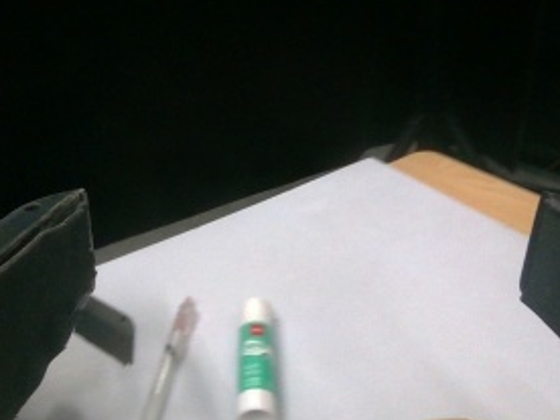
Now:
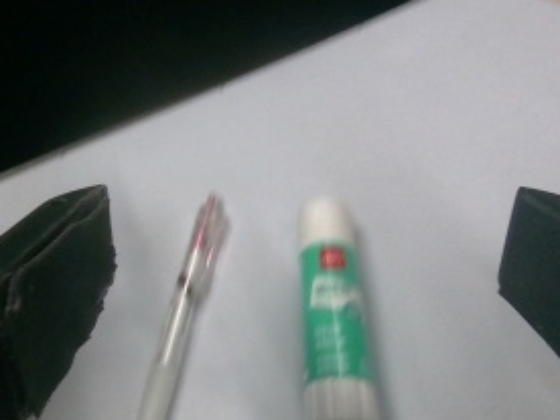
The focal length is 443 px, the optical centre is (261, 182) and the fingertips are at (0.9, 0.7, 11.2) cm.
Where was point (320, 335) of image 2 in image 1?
[247, 368]
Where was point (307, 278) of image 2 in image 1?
[243, 341]
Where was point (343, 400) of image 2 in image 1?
[256, 399]
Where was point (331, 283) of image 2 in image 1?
[256, 342]
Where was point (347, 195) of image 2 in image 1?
[273, 299]
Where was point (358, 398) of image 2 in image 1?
[264, 399]
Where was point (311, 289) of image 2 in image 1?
[244, 345]
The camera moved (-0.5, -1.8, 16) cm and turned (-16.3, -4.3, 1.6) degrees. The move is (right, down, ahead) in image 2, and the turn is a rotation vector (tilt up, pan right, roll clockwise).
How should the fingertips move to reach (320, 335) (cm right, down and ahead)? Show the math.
In image 1: (247, 368)
Lens distortion: small
With the camera's turn undone = (247, 368) rotated by (16.3, 4.3, -1.6) degrees = (283, 232)
Shift in y = 232 - 335 = -103 px
Pixels from centre = 232 - 182 = 50 px
Depth = (focal length × move down - pixels from centre × move ahead) / shift = (443 × (-1.8) - 50 × 16) / (-103) = (-797.4 - 800) / (-103) = -1597.4 / (-103) = 15.5 cm
Right of the camera = (x - centre x) × depth / focal length = (320 - 261) × 15.5 / 443 = 2.1 cm
Down from the camera = (y - centre y) × depth / focal length = (335 - 182) × 15.5 / 443 = 5.4 cm
Offset = (right, down, depth) - fingertips = (2.1, 5.4, 15.5) - (0.9, 0.7, 11.2) = (1.2, 4.7, 4.3) cm
If I closed now, would that point be between the fingertips? no
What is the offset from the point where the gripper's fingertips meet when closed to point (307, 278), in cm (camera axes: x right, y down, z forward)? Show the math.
In image 1: (243, 341)
Lens distortion: small
With the camera's turn undone = (243, 341) rotated by (16.3, 4.3, -1.6) degrees = (279, 209)
Shift in y = 209 - 278 = -69 px
Pixels from centre = 209 - 182 = 27 px
Depth = (focal length × move down - pixels from centre × move ahead) / shift = (443 × (-1.8) - 27 × 16) / (-69) = (-797.4 - 432) / (-69) = -1229.4 / (-69) = 17.8 cm
Right of the camera = (x - centre x) × depth / focal length = (307 - 261) × 17.8 / 443 = 1.8 cm
Down from the camera = (y - centre y) × depth / focal length = (278 - 182) × 17.8 / 443 = 3.9 cm
Offset = (right, down, depth) - fingertips = (1.8, 3.9, 17.8) - (0.9, 0.7, 11.2) = (0.9, 3.2, 6.6) cm
If I closed now, would that point be between the fingertips? no
